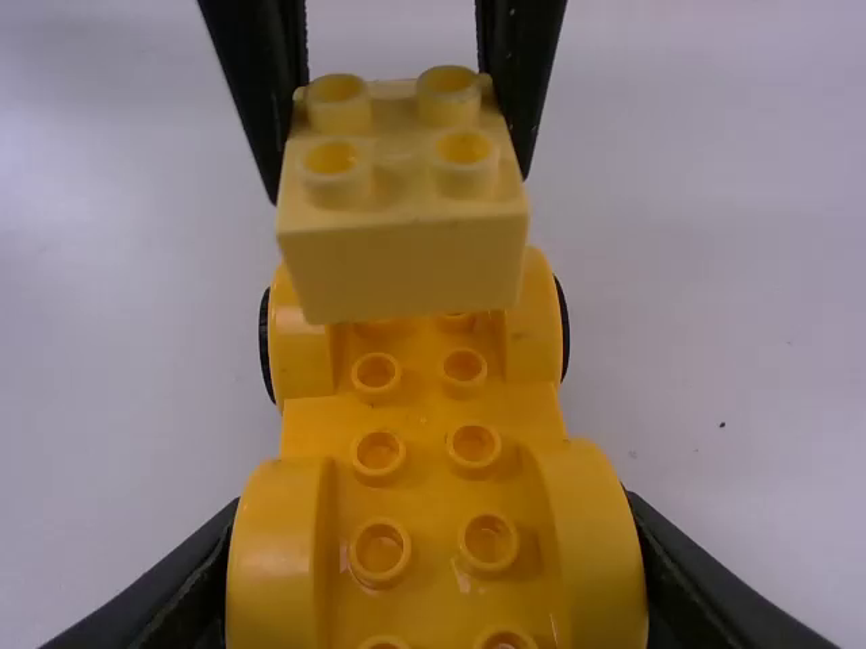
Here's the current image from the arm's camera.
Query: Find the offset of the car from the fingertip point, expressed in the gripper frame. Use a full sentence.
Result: The end effector reaches the car with its fingertips after moving 0.3 centimeters to the left, 1.6 centimeters up and 1.1 centimeters forward.
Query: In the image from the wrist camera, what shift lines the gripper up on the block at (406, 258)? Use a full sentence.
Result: For a straight-on approach to the block, shift the end effector 0.4 centimeters to the left and 5.0 centimeters up.
